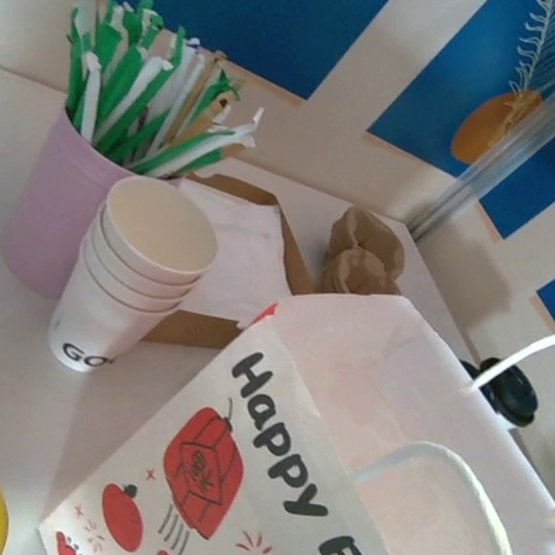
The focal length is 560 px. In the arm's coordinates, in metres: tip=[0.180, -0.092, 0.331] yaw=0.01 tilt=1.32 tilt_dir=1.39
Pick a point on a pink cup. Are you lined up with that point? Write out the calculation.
Pink cup: at (71, 179)
Going straight down, the gripper lands: below the image
Gap right in the image ≈ -0.045 m
Gap up in the image ≈ 0.306 m
Image right, in the arm's axes = (cos(yaw), sin(yaw)) = (cos(0.01), sin(0.01)) = (1.000, 0.010)
Image up, in the arm's axes = (-sin(yaw), cos(yaw)) = (-0.010, 1.000)
Move = gap right × image right + gap up × image up = -0.045 × (1.000, 0.010) + 0.306 × (-0.010, 1.000) = (-0.048, 0.306) m
Target = tip + move = (0.180, -0.092) + (-0.048, 0.306) = (0.132, 0.214) m
Length of the move = √((-0.048)² + 0.306²) = 0.310 m
Lined up (within 0.02 m)? 0.310 ≥ 0.02, so no
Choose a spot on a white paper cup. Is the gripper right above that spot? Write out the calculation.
White paper cup: at (159, 233)
Going straight down, the gripper lands: below the image
Gap right in the image ≈ 0.019 m
Gap up in the image ≈ 0.256 m
Image right, in the arm's axes = (cos(yaw), sin(yaw)) = (cos(0.01), sin(0.01)) = (1.000, 0.010)
Image up, in the arm's axes = (-sin(yaw), cos(yaw)) = (-0.010, 1.000)
Move = gap right × image right + gap up × image up = 0.019 × (1.000, 0.010) + 0.256 × (-0.010, 1.000) = (0.016, 0.256) m
Target = tip + move = (0.180, -0.092) + (0.016, 0.256) = (0.196, 0.164) m
Length of the move = √(0.016² + 0.256²) = 0.256 m
Lined up (within 0.02 m)? 0.256 ≥ 0.02, so no
